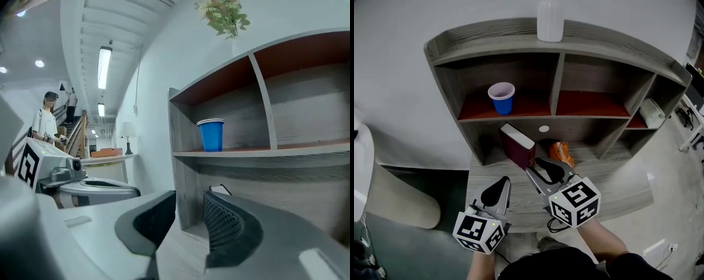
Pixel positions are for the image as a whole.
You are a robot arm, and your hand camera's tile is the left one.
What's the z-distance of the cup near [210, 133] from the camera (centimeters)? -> Around 24 cm
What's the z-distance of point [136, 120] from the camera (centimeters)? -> Around 130 cm
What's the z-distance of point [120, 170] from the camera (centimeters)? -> Around 73 cm
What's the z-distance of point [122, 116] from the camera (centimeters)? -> Around 233 cm
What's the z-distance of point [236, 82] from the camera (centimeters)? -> Around 25 cm
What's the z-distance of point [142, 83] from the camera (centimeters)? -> Around 116 cm
